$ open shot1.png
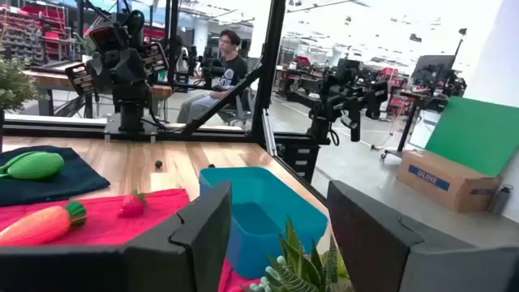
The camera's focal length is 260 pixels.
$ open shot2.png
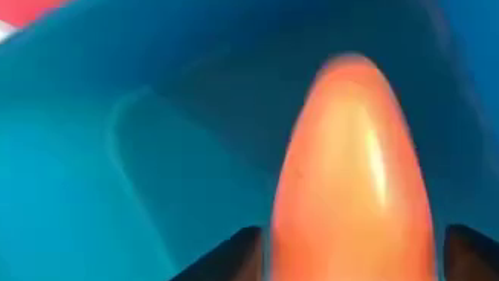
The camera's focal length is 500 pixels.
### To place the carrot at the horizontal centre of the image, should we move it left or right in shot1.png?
Right.

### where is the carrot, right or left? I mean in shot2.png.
Right.

